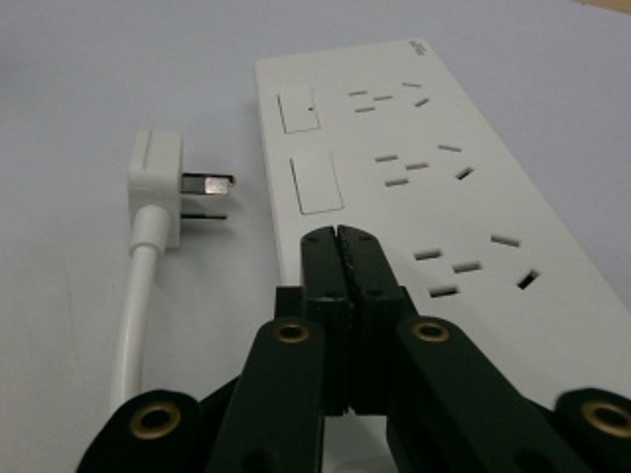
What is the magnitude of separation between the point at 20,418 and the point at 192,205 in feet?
0.280

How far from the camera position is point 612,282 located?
143 millimetres

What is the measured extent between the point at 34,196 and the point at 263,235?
108mm

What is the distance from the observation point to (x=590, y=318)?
10.8cm

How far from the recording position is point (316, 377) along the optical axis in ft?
0.196

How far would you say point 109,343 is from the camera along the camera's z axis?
0.136 metres

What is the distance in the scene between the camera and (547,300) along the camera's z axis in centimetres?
11.1

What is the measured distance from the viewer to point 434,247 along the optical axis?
0.124m

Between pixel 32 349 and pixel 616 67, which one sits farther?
pixel 616 67

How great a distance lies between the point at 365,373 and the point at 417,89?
13.7cm

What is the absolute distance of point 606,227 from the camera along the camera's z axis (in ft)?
0.519

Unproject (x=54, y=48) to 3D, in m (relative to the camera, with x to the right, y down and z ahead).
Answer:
(-0.178, -0.129, 0.283)

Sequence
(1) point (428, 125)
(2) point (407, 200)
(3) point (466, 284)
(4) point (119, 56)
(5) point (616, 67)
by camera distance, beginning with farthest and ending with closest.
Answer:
1. (4) point (119, 56)
2. (5) point (616, 67)
3. (1) point (428, 125)
4. (2) point (407, 200)
5. (3) point (466, 284)

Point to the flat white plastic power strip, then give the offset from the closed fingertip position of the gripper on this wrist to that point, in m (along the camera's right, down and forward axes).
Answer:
[432, 186], offset (0.034, -0.023, 0.028)

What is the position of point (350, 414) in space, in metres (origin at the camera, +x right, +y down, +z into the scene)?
(0.006, 0.033, 0.080)

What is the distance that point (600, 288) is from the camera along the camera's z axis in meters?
0.113

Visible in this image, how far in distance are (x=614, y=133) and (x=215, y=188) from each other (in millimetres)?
175

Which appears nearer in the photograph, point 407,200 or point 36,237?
point 407,200
